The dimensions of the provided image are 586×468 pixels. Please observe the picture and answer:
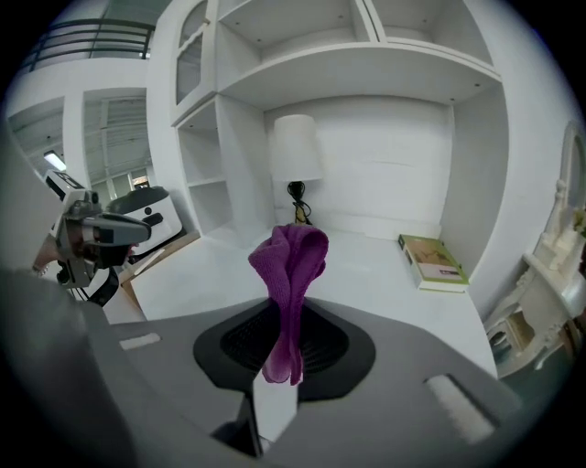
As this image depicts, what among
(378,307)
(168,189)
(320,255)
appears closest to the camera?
(320,255)

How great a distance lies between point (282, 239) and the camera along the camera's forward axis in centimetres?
10.9

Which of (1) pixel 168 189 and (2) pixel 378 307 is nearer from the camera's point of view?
(2) pixel 378 307

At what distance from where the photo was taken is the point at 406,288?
10.46 inches

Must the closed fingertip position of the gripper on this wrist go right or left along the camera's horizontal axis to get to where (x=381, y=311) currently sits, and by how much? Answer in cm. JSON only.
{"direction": "right", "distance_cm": 19.5}

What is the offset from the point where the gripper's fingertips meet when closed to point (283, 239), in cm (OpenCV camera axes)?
(0.1, -4.5, 0.3)

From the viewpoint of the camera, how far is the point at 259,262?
9.5cm

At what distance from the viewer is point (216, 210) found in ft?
2.080

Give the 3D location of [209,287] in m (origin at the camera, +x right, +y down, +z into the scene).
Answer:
(-0.222, 0.159, 0.328)

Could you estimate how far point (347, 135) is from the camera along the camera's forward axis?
400mm

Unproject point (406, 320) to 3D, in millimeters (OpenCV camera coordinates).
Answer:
(231, 184, 200)

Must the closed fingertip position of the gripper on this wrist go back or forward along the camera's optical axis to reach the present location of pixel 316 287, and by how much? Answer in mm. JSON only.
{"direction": "forward", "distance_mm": 209}

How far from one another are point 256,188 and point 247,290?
35.2 cm

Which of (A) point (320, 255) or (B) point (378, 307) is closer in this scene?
(A) point (320, 255)

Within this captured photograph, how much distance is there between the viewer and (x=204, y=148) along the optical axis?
513mm

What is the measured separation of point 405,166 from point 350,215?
262 millimetres

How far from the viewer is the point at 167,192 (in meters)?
0.855

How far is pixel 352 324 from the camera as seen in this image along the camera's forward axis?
0.059 m

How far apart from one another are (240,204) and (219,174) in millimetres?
328

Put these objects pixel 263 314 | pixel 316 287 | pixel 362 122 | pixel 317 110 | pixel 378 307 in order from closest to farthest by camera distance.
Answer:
pixel 263 314 → pixel 378 307 → pixel 316 287 → pixel 362 122 → pixel 317 110

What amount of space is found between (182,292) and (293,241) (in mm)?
398

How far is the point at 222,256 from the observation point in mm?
455

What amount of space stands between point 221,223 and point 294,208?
386 millimetres

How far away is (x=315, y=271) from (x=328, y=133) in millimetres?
503

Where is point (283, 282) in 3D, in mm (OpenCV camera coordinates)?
(-5, 38, 93)

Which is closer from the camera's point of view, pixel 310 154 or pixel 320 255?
pixel 320 255

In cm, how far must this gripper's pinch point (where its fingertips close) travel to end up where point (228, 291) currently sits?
28.2
